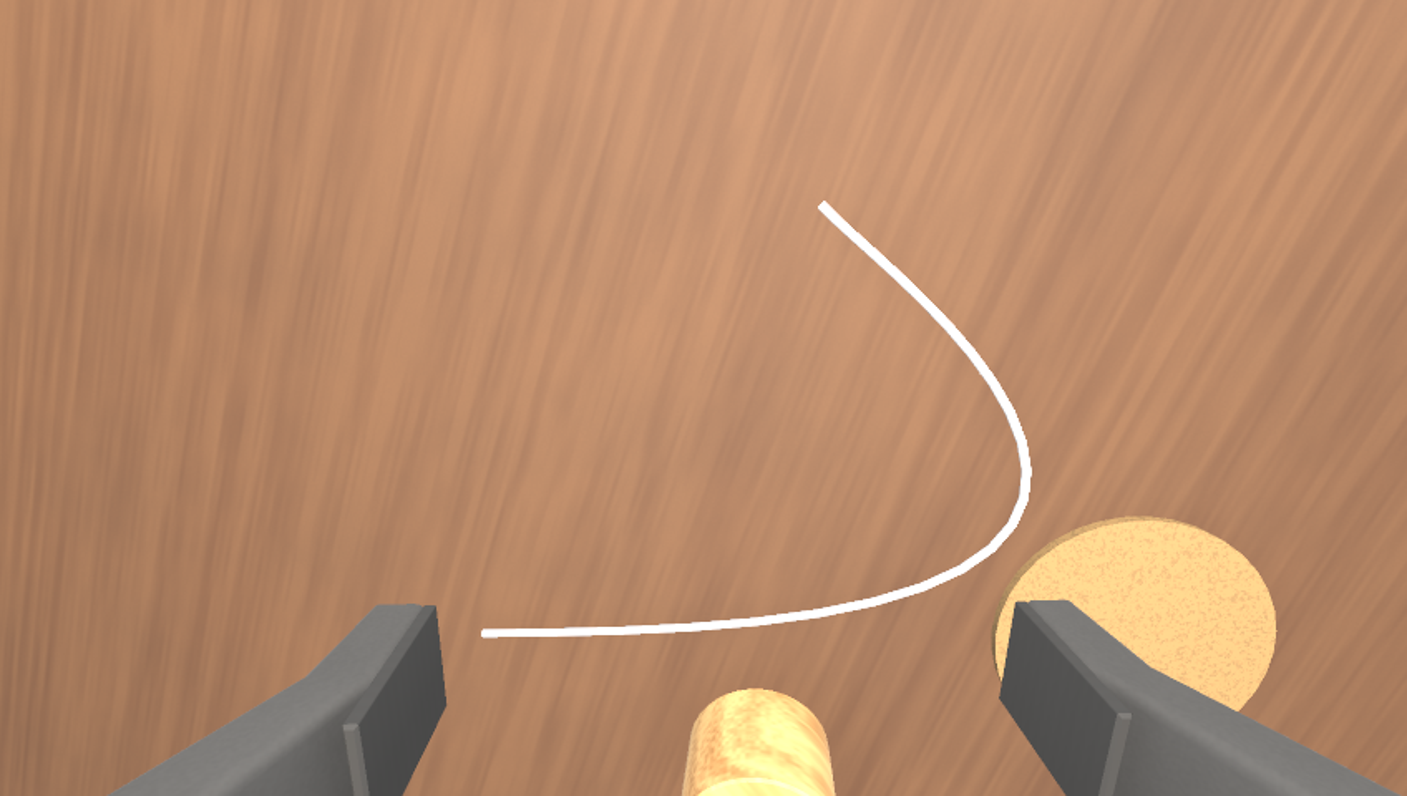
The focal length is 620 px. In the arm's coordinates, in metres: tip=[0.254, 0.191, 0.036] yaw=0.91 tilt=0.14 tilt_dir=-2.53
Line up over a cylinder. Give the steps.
Cylinder: pixel (757, 748)
Spot straight below the gripper: (745, 458)
Error right in the image ≈ 0.007 m
Error up in the image ≈ -0.097 m
Image right, in the arm's axes = (cos(yaw), sin(yaw)) = (cos(0.91), sin(0.91)) = (0.614, 0.790)
Image up, in the arm's axes = (-sin(yaw), cos(yaw)) = (-0.790, 0.614)
Move = error right × image right + error up × image up = 0.007 × (0.614, 0.790) + (-0.097) × (-0.790, 0.614) = (0.081, -0.054) m
Goal = tip + move = (0.254, 0.191) + (0.081, -0.054) = (0.335, 0.137) m
Length of the move = √(0.081² + (-0.054)²) = 0.097 m
Lined up before the move (within 0.02 m)? 0.097 ≥ 0.02, so no
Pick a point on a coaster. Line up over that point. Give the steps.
Coaster: pixel (1157, 601)
Spot straight below the gripper: (745, 458)
Error right in the image ≈ 0.150 m
Error up in the image ≈ -0.046 m
Image right, in the arm's axes = (cos(yaw), sin(yaw)) = (cos(0.91), sin(0.91)) = (0.614, 0.790)
Image up, in the arm's axes = (-sin(yaw), cos(yaw)) = (-0.790, 0.614)
Move = error right × image right + error up × image up = 0.150 × (0.614, 0.790) + (-0.046) × (-0.790, 0.614) = (0.128, 0.090) m
Goal = tip + move = (0.254, 0.191) + (0.128, 0.090) = (0.382, 0.281) m
Length of the move = √(0.128² + 0.090²) = 0.156 m
Lined up before the move (within 0.02 m)? 0.156 ≥ 0.02, so no
